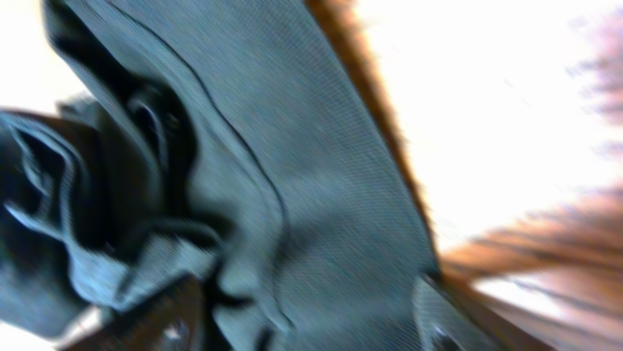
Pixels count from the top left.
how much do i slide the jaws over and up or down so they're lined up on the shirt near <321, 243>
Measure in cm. right: 0.5 cm, up: 0.2 cm
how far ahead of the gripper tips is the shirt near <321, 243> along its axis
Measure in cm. 2.0 cm
